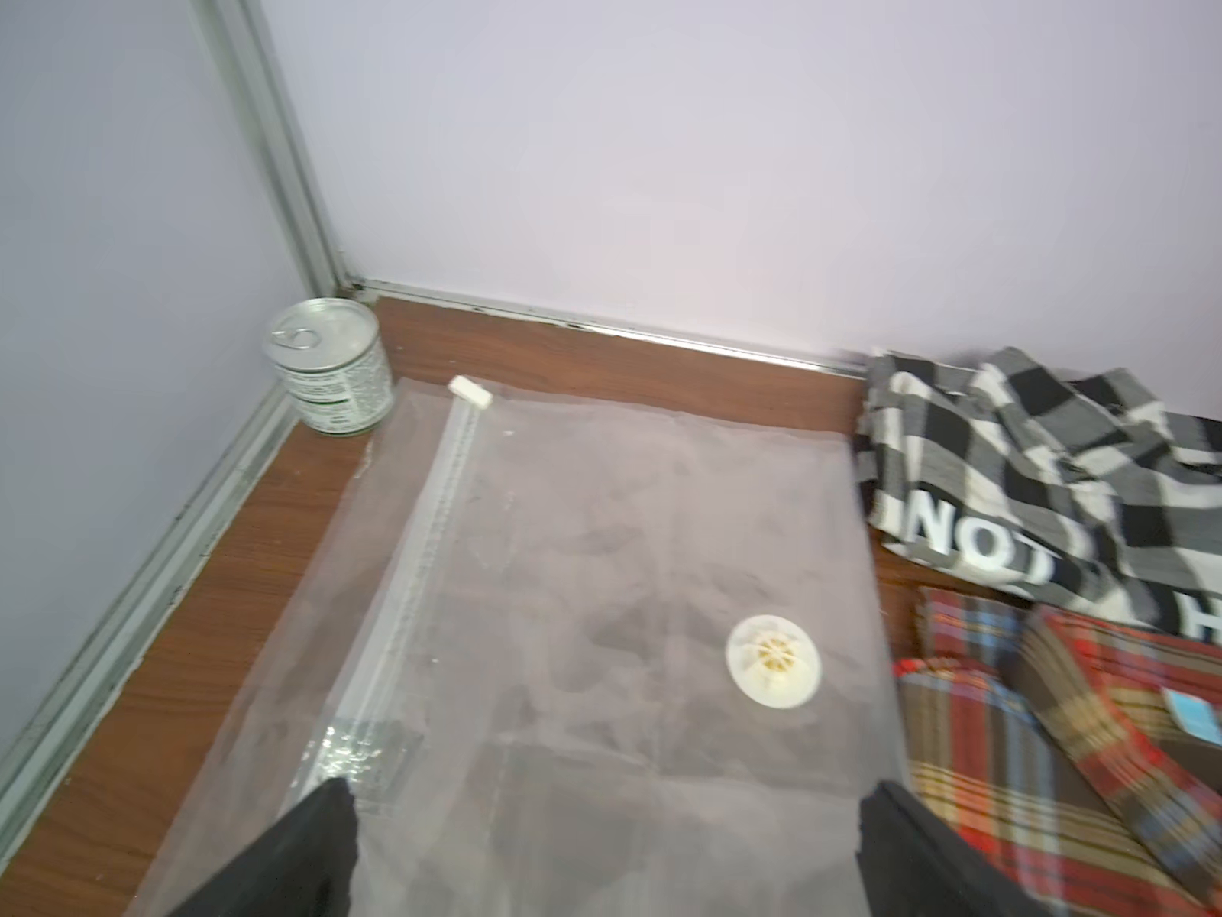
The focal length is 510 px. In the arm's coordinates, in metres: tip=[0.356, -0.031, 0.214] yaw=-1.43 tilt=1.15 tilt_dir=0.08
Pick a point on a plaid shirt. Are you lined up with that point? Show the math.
Plaid shirt: at (1129, 816)
Where the gripper would land, going straight down: (554, 872)
Gap right in the picture ≈ 0.284 m
Gap up in the picture ≈ 0.018 m
Picture right, in the arm's axes = (cos(yaw), sin(yaw)) = (cos(-1.43), sin(-1.43)) = (0.140, -0.990)
Picture up, in the arm's axes = (-sin(yaw), cos(yaw)) = (0.990, 0.140)
Move = gap right × picture right + gap up × picture up = 0.284 × (0.140, -0.990) + 0.018 × (0.990, 0.140) = (0.058, -0.279) m
Target = tip + move = (0.356, -0.031) + (0.058, -0.279) = (0.414, -0.310) m
Distance to move = √(0.058² + (-0.279)²) = 0.285 m
Lined up (within 0.02 m)? 0.285 ≥ 0.02, so no
